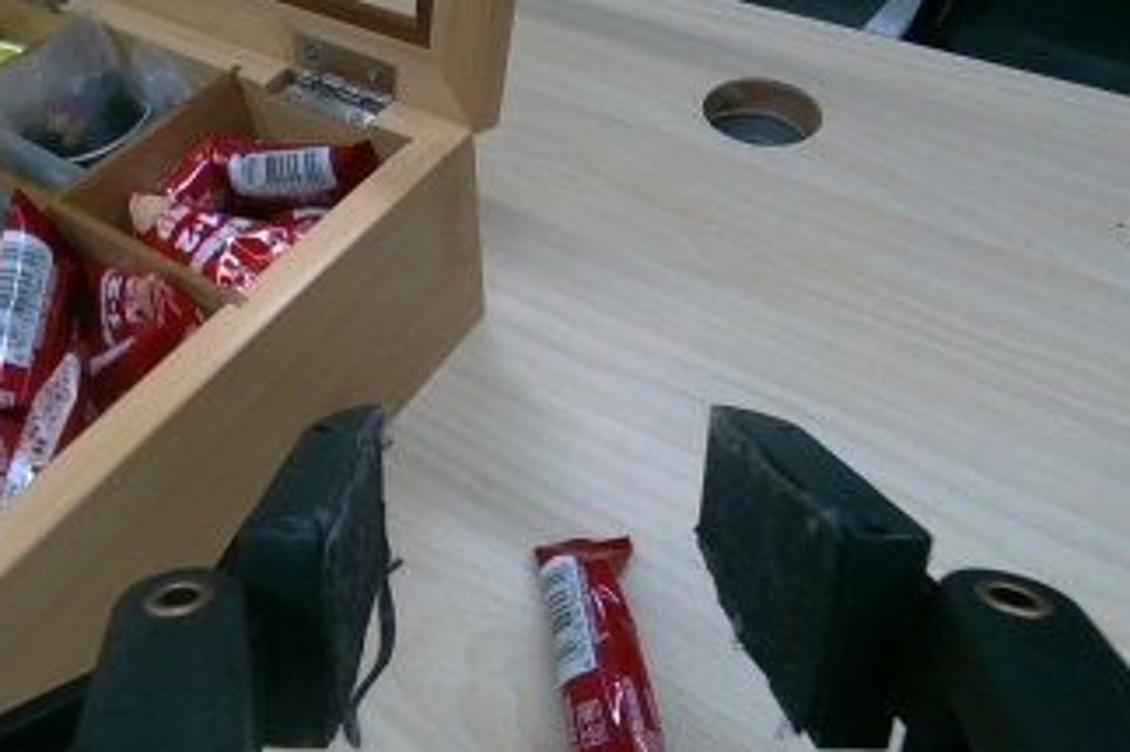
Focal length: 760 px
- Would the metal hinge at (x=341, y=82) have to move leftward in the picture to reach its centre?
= no
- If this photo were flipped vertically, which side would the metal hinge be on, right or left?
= left
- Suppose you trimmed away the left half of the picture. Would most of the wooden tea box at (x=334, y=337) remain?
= no
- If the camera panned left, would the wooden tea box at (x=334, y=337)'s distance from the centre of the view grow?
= no
